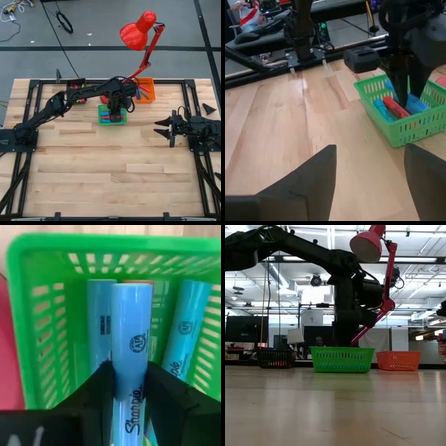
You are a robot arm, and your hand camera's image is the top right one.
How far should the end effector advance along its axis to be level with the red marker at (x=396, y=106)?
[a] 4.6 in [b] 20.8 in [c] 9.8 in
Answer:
[c] 9.8 in
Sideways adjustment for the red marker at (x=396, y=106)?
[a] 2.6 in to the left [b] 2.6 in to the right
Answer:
[b] 2.6 in to the right
